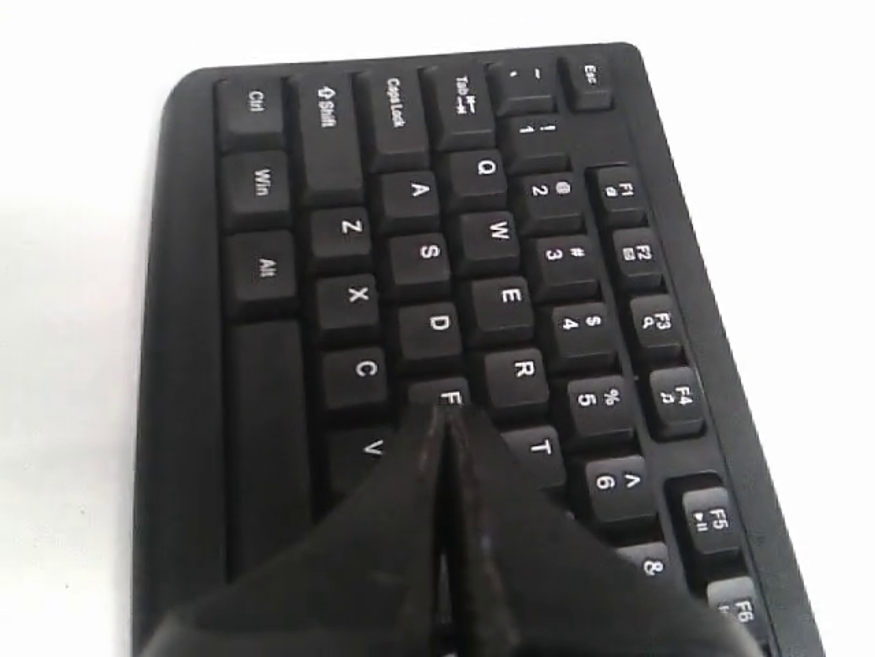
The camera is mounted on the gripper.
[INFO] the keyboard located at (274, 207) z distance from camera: 17.1 cm
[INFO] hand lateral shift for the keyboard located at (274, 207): left by 4.2 cm
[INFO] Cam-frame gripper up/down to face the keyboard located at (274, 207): up
